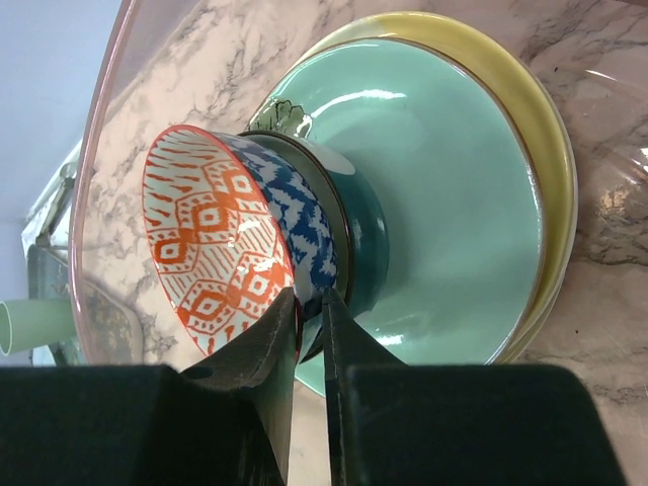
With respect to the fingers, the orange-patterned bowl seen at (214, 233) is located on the left.
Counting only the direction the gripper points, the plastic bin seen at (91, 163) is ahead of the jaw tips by 4.6 inches.
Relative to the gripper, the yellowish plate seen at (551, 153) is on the right.
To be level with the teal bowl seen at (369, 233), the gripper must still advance 1.5 inches.
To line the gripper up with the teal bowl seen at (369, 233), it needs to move 1.0 inches right.
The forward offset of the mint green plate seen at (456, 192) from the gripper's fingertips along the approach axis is 2.2 inches.
